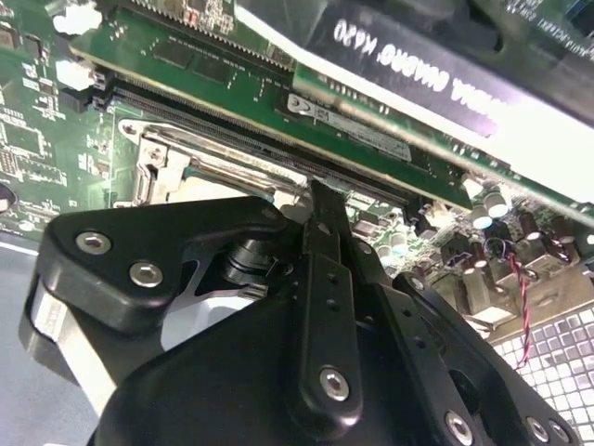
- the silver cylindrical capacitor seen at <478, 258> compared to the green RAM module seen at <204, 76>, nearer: The green RAM module.
